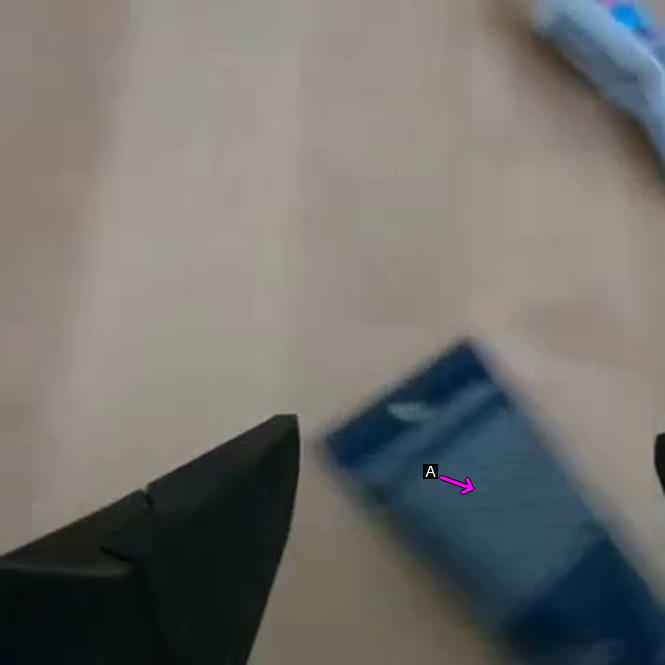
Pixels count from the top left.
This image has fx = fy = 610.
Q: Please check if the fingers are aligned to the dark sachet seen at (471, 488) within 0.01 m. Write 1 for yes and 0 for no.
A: 0
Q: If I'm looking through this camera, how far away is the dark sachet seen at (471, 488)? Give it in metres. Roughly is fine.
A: About 0.14 m
